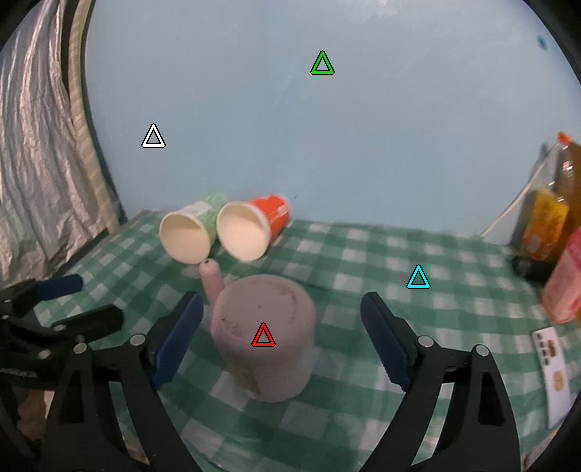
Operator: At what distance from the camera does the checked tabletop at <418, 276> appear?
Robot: Somewhere near 0.272 m.
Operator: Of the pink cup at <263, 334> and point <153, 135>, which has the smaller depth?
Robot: That's the pink cup at <263, 334>.
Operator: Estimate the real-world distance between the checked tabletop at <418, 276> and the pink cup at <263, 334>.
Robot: The distance is about 0.255 m.
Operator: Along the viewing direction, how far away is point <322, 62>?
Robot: Close to 0.261 m.
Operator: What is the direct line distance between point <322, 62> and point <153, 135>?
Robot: ~0.382 m
